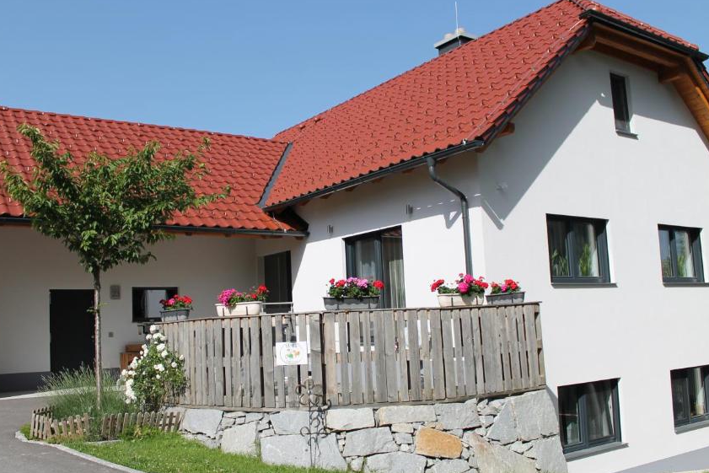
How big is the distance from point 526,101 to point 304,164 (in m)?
6.36

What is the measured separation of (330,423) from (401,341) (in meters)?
1.38

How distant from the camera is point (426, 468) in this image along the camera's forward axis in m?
8.85

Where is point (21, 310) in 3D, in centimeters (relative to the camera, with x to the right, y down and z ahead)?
(-677, 151, 1433)

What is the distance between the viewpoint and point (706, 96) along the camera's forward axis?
14879 millimetres

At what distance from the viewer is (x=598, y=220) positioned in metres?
12.9

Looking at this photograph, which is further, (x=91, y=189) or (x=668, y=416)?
(x=668, y=416)

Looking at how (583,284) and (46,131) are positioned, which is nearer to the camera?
(583,284)

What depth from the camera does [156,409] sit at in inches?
415

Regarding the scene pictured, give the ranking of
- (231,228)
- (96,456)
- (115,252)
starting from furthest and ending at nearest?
(231,228), (115,252), (96,456)

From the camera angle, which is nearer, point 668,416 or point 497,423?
point 497,423

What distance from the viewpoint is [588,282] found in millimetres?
12362

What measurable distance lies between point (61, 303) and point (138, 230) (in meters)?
5.96

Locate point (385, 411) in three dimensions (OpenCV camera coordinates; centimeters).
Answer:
(39, 219, 893)

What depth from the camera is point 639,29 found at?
12.8m

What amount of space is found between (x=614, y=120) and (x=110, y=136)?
1120 cm

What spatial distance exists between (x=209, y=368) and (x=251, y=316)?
1069 millimetres

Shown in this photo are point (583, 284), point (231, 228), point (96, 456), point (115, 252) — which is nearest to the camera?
point (96, 456)

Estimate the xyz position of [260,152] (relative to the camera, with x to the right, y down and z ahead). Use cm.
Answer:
(-246, -219, 1856)

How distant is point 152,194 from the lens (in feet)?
34.3

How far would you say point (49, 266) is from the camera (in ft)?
48.3

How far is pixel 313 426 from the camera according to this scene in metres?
8.90

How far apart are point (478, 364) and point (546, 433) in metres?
1.53
